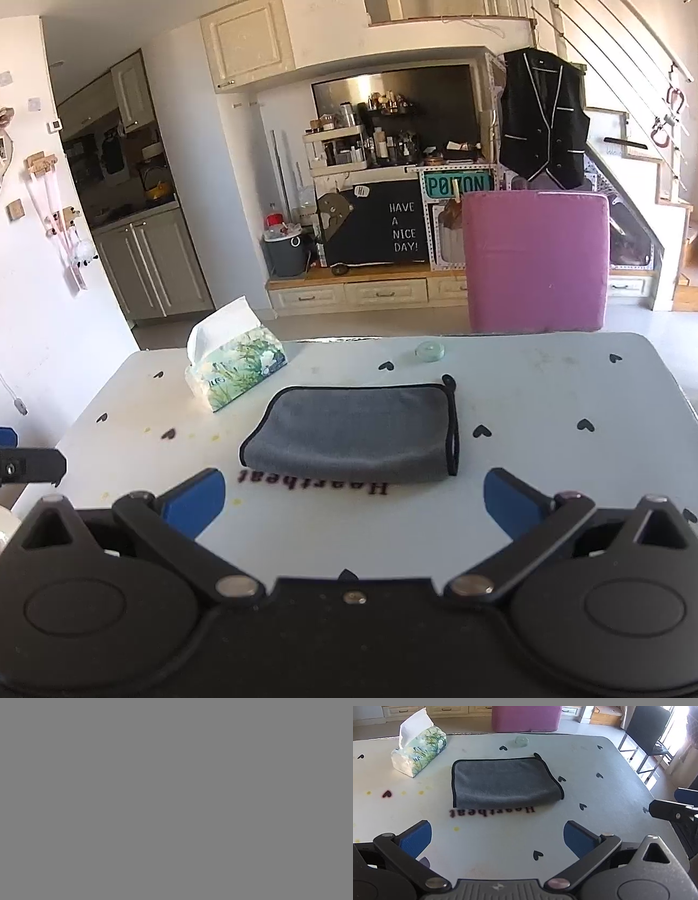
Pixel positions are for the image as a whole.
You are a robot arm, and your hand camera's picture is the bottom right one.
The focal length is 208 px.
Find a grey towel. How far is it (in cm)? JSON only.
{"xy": [505, 781], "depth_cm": 58.7}
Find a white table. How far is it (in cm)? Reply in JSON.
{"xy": [359, 808], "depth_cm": 46.5}
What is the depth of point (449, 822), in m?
0.48
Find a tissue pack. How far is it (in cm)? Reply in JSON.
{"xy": [419, 751], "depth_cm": 55.8}
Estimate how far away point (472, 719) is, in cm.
223.2
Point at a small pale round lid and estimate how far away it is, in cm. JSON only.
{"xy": [521, 741], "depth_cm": 73.7}
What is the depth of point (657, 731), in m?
1.38
